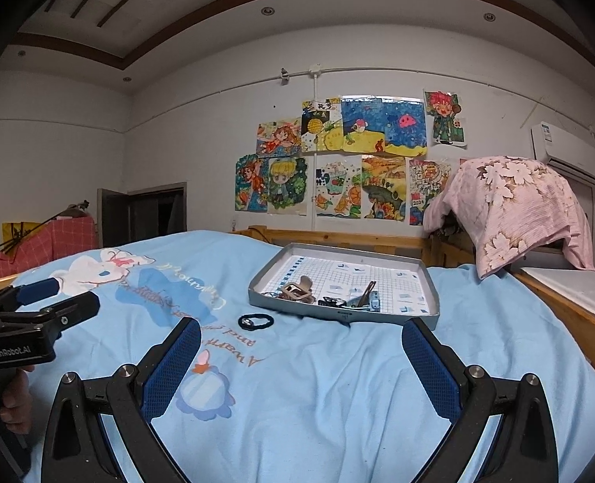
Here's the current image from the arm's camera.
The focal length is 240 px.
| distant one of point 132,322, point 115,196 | Point 115,196. |
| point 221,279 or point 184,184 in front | Point 221,279. |
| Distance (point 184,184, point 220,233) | 1.28 m. |
